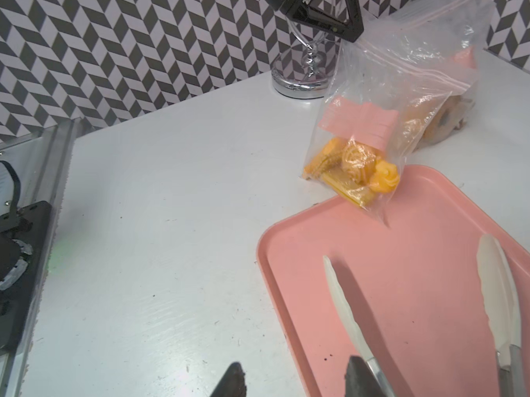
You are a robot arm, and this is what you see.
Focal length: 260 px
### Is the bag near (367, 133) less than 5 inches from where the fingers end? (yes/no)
No.

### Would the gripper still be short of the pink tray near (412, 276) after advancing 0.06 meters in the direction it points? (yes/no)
Yes.

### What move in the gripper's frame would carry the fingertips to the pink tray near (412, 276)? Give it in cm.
12.4 centimeters to the right, 6.3 centimeters down, 13.9 centimeters forward.

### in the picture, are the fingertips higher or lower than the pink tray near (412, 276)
Lower.

